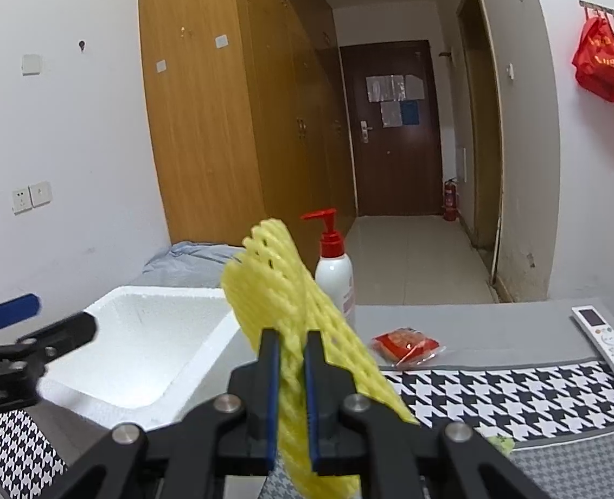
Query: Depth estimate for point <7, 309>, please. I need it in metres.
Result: 0.18 m
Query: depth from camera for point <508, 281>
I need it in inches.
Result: 68 in
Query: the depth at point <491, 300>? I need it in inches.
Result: 73 in
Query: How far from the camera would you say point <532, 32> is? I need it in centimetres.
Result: 92 cm
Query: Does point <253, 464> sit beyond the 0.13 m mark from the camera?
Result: no
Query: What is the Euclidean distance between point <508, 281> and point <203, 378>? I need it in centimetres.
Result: 200 cm
